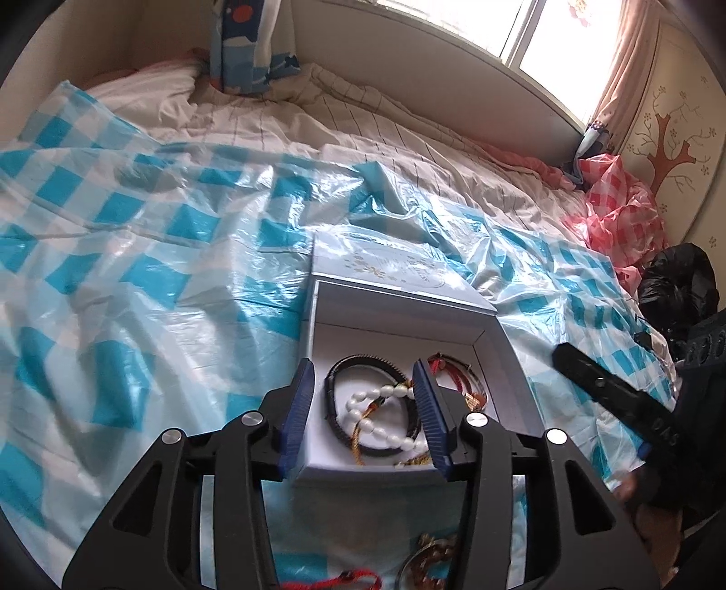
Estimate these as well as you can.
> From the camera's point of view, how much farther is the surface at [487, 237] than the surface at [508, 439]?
371 mm
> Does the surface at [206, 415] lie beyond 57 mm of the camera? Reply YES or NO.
YES
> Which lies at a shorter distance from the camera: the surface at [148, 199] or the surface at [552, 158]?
the surface at [148, 199]
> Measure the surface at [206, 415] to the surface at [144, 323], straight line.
74 mm
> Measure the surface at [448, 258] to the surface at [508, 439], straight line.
353 mm
